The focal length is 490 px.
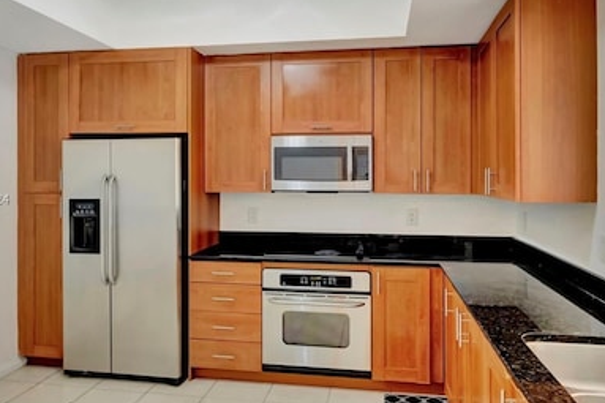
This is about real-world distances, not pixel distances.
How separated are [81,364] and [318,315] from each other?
5.73 feet

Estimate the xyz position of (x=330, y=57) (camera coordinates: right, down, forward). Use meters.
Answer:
(0.21, -1.03, 3.47)

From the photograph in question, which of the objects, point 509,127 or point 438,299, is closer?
point 509,127

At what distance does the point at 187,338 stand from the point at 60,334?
0.99 meters

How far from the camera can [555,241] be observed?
275 cm

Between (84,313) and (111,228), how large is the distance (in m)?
0.66

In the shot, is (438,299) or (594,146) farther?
(438,299)

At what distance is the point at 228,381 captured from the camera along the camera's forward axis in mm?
3458

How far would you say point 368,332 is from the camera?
325 cm

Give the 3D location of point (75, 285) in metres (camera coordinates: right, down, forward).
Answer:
(-1.62, 0.60, 3.50)

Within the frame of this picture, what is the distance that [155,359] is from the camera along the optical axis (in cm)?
340

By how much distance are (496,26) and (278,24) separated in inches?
54.4

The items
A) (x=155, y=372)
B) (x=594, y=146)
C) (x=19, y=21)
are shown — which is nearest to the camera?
(x=594, y=146)

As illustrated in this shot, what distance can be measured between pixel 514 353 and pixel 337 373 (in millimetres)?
1956

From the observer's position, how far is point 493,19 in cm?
276

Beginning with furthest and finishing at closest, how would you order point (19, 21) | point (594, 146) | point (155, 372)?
point (155, 372) > point (19, 21) > point (594, 146)

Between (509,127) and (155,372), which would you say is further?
(155,372)

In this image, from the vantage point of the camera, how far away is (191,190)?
346 cm

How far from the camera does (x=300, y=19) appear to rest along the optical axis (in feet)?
10.6

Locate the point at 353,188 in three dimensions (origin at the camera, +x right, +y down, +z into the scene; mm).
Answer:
(362, -91, 3442)

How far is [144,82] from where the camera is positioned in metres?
3.48

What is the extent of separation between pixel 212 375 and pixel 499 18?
2.96m

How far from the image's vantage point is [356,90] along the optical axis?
3.46 m
